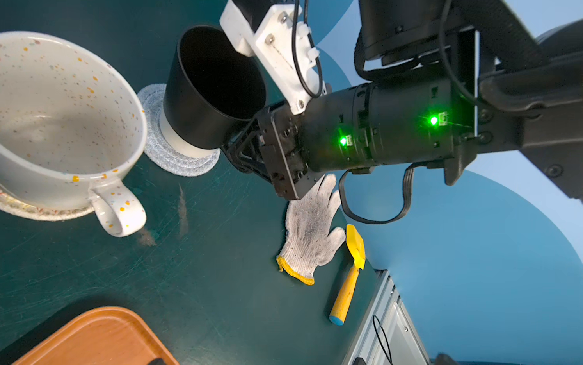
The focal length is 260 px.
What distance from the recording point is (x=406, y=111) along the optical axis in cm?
16.4

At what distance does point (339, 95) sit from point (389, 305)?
511 mm

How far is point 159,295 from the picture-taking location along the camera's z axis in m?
0.26

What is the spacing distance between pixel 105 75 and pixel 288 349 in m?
0.35

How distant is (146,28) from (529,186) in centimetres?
58.0

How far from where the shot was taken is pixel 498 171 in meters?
0.41

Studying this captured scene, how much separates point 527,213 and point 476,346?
0.33 m

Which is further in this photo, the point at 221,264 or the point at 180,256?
the point at 221,264

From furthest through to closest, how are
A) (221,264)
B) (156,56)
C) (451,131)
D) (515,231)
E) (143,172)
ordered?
1. (515,231)
2. (156,56)
3. (221,264)
4. (143,172)
5. (451,131)

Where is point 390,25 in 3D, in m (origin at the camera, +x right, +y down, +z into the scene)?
(0.056, -0.080, 0.154)

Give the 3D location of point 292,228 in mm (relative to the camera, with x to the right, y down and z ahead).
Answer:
(3, 71, 412)

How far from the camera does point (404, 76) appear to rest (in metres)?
0.17

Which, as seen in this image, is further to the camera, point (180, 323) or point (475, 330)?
point (475, 330)

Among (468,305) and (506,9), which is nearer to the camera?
(506,9)

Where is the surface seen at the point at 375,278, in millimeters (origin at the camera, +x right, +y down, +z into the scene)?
(186, 201, 556)

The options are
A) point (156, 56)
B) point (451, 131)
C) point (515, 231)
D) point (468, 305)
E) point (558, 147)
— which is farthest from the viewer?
point (468, 305)

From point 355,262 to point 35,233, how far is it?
1.426 feet

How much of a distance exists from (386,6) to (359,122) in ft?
0.19

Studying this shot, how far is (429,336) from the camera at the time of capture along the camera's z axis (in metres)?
0.60

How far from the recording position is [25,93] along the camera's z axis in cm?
20.6

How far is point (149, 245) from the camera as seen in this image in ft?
0.89

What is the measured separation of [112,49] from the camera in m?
0.31

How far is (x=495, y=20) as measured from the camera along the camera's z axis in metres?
0.14
